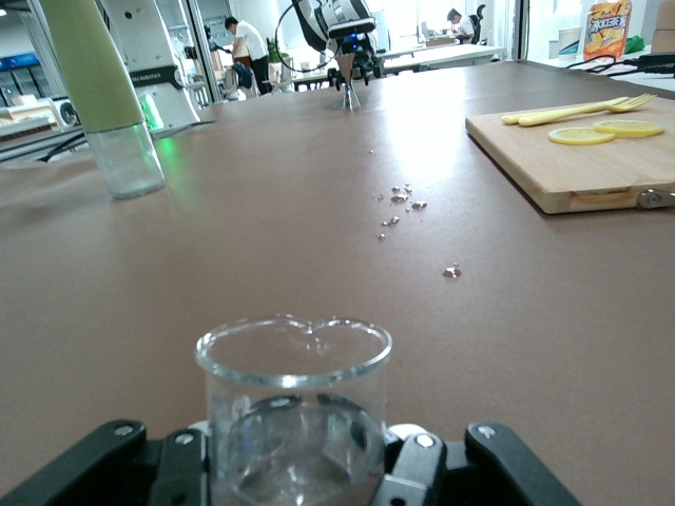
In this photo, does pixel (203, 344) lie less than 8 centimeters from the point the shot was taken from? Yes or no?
No.
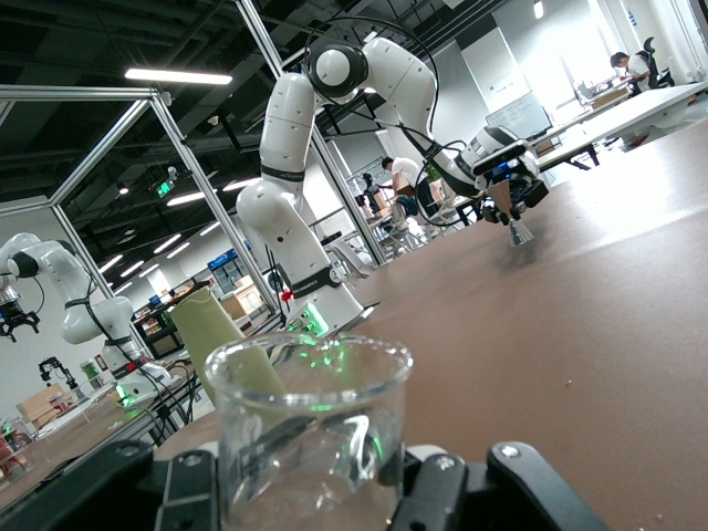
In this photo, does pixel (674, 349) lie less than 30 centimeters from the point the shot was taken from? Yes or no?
No.
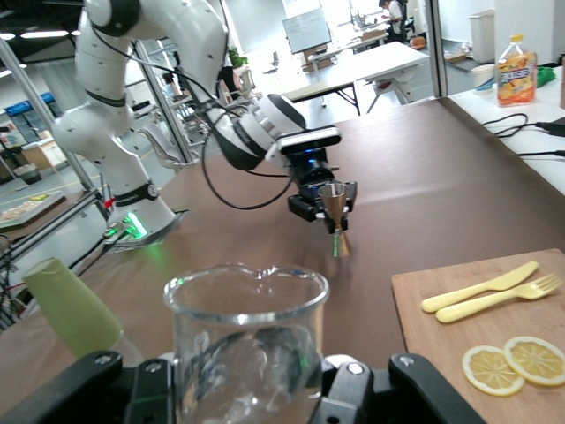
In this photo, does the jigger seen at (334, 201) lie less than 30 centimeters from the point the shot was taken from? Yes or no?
No.
